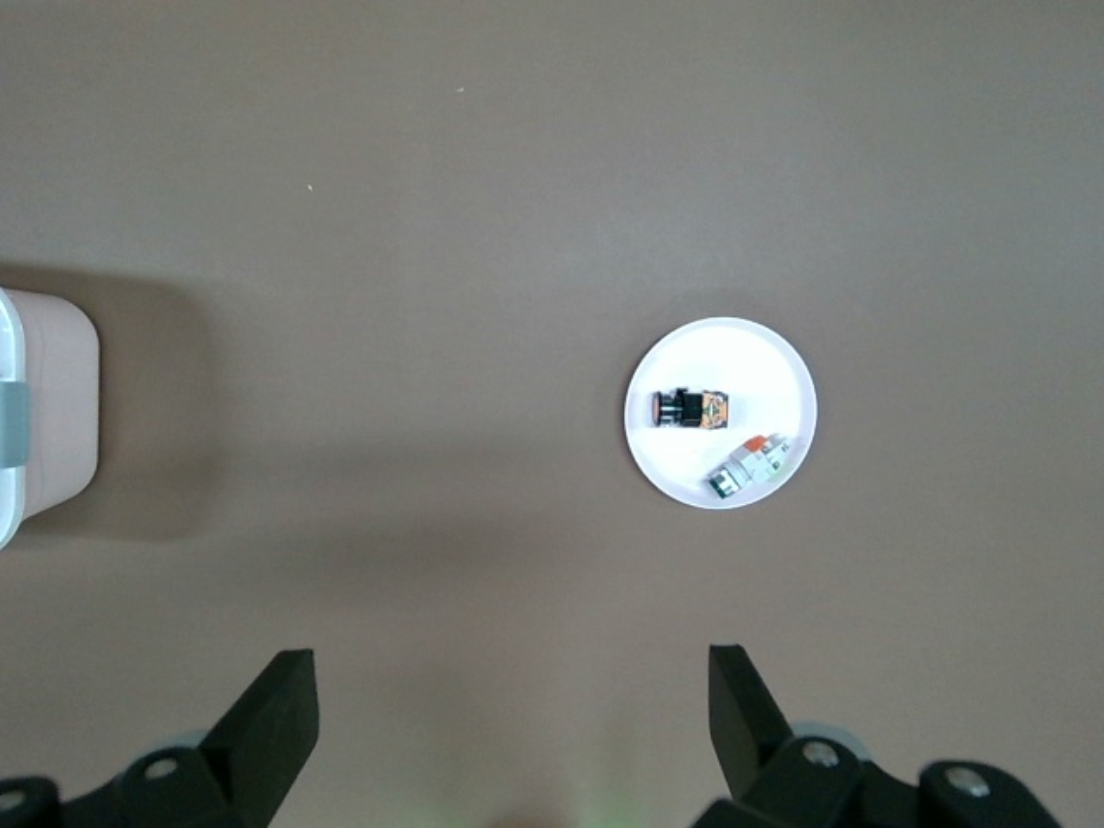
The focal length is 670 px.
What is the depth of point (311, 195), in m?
0.622
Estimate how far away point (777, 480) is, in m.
0.640
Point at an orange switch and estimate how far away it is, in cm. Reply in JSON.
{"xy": [692, 407], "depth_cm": 62.8}
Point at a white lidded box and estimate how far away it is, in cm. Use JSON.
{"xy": [54, 416], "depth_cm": 55.8}
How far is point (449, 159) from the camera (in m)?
0.620
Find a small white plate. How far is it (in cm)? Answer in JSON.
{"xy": [744, 352], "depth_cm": 64.1}
